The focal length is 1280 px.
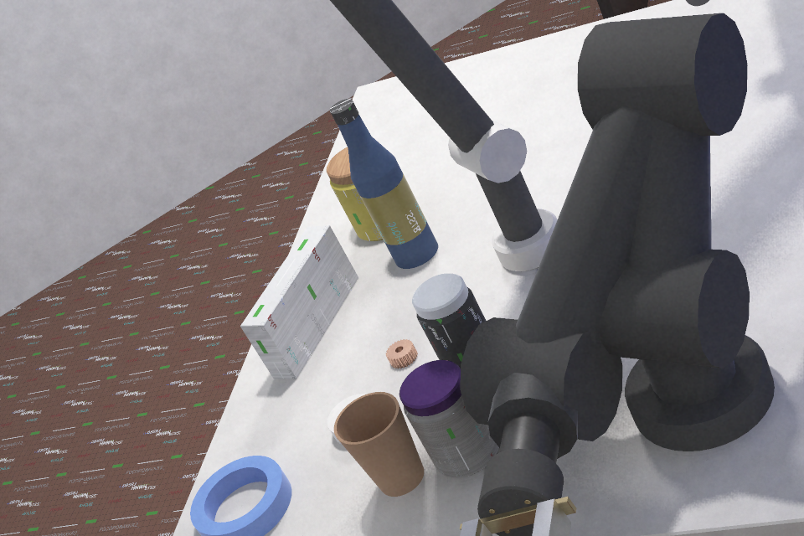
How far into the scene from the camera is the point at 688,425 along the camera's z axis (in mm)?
1166

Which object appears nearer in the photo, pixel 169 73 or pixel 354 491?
pixel 354 491

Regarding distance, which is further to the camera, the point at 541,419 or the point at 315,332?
the point at 315,332

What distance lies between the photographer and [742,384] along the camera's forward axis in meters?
1.177

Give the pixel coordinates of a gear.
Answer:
(401, 353)

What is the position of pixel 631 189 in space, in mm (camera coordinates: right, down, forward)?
(200, -68, 1116)

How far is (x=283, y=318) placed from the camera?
1.510 meters

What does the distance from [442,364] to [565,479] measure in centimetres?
16.3

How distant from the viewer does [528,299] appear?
117.5 cm

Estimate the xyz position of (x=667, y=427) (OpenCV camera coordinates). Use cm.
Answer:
(24.5, 14.7, 117.6)

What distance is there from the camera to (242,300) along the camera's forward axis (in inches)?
132.44

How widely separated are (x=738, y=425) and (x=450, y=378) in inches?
10.72

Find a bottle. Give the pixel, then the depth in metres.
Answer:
[384,191], 1.544 metres

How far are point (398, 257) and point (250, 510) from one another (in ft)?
1.343

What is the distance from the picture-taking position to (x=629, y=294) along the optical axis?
1130 mm

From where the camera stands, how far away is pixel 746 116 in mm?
1570

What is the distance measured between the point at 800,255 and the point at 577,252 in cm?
33.0

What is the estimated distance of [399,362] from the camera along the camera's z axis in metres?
1.456

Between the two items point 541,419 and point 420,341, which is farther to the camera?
point 420,341
